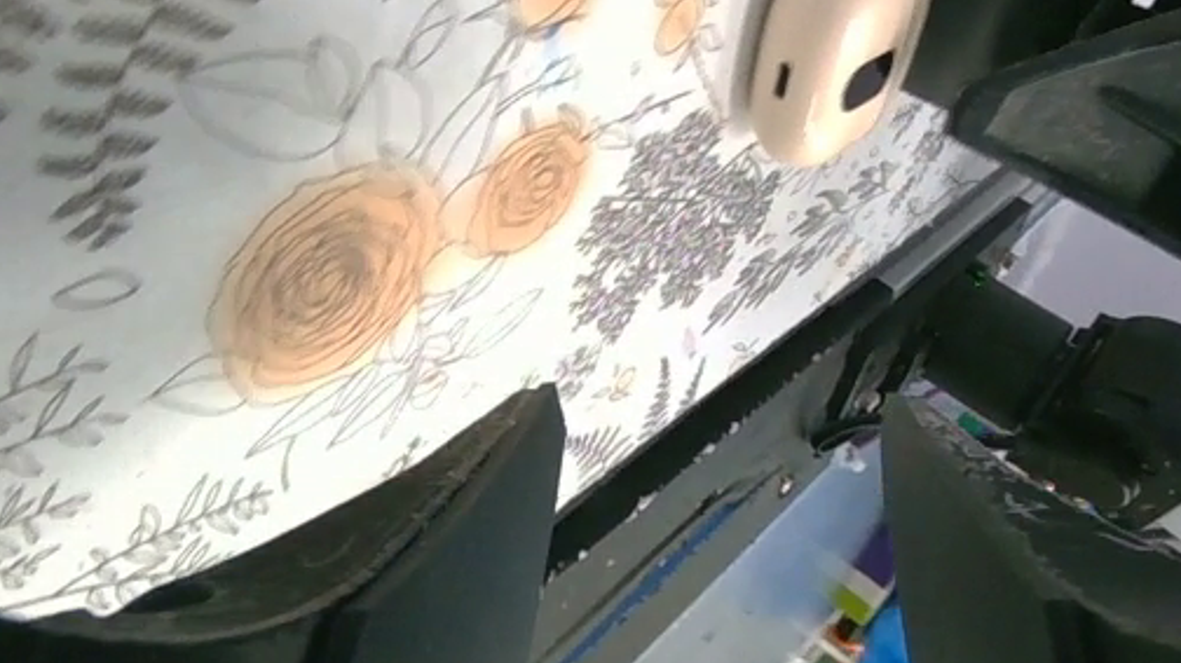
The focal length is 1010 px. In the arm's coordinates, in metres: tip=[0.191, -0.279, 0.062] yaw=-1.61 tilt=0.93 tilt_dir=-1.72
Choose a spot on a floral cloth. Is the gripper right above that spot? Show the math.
Floral cloth: pixel (244, 1)
Going straight down, the gripper lands at: (455, 232)
Gap right in the image ≈ -0.016 m
Gap up in the image ≈ 0.057 m
Image right, in the arm's axes = (cos(yaw), sin(yaw)) = (cos(-1.61), sin(-1.61)) = (-0.039, -0.999)
Image up, in the arm's axes = (-sin(yaw), cos(yaw)) = (0.999, -0.039)
Move = gap right × image right + gap up × image up = -0.016 × (-0.039, -0.999) + 0.057 × (0.999, -0.039) = (0.058, 0.014) m
Target = tip + move = (0.191, -0.279) + (0.058, 0.014) = (0.249, -0.265) m
Length of the move = √(0.058² + 0.014²) = 0.060 m
Lined up (within 0.02 m)? 0.060 ≥ 0.02, so no
